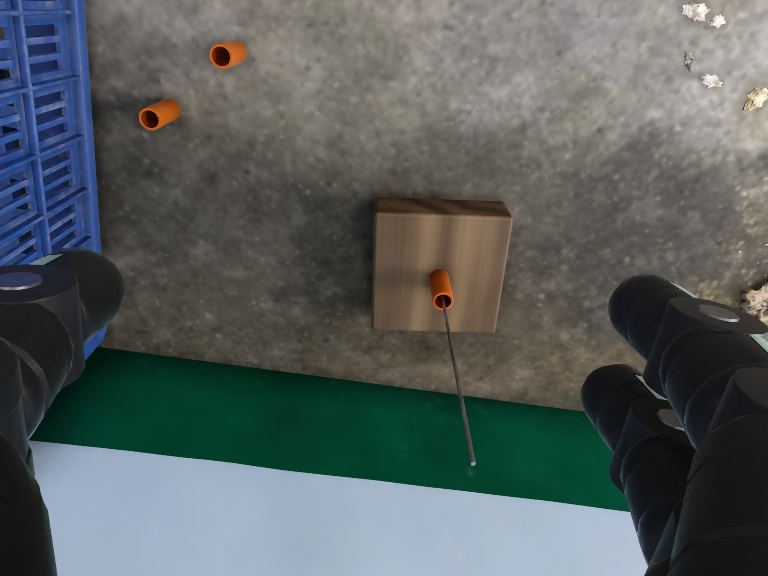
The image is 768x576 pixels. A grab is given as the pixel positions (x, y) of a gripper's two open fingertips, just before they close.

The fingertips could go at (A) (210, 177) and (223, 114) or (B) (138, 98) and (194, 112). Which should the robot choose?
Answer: B

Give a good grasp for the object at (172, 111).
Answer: [[151, 86], [180, 134]]

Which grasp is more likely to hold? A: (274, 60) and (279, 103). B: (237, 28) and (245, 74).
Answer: B

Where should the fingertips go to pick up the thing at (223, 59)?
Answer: [[223, 24], [243, 79]]

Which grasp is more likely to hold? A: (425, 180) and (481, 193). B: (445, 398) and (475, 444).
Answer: B

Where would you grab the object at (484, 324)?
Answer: [[441, 418], [487, 420]]

